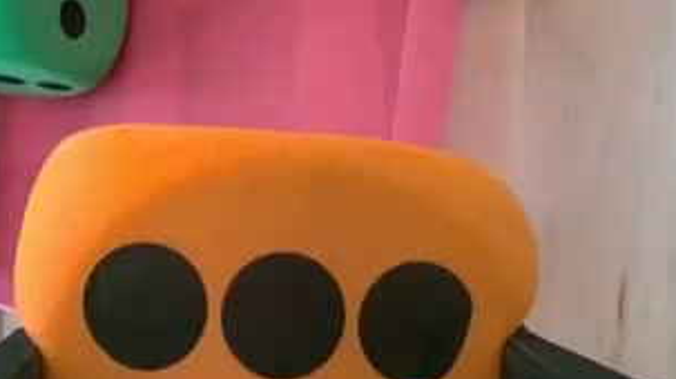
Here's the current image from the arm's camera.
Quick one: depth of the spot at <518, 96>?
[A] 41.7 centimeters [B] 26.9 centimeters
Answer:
B
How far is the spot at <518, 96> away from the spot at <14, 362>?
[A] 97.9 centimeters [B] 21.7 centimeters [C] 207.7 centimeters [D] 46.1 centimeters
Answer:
B
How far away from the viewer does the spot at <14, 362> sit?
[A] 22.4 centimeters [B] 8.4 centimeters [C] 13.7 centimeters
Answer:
B
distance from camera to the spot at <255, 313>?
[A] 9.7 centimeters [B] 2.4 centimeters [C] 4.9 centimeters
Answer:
A
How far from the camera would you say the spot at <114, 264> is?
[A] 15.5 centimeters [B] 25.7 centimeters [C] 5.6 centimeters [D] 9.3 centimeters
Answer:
D
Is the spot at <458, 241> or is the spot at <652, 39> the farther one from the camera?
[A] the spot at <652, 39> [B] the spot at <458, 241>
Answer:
A
